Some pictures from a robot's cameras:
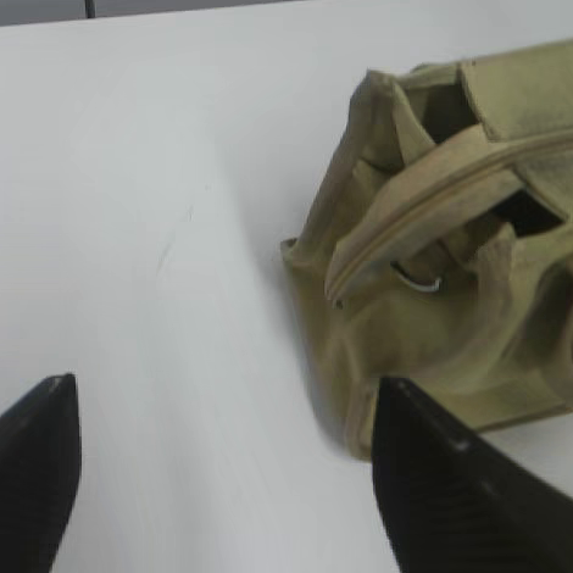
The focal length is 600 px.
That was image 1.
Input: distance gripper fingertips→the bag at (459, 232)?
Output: 154 mm
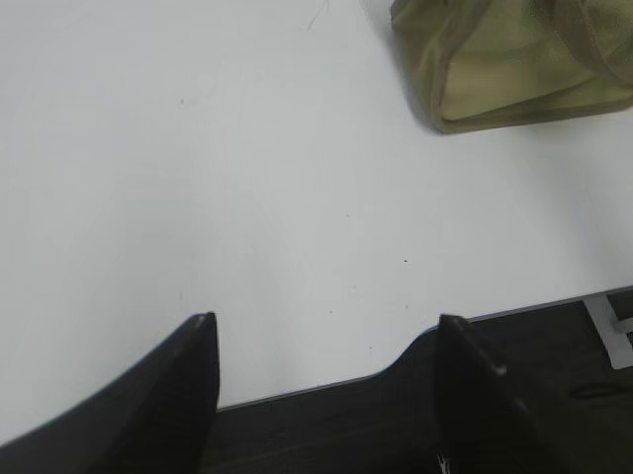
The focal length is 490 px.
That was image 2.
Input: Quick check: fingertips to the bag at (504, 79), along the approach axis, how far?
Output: 295 mm
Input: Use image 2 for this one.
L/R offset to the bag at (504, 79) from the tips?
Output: right by 142 mm
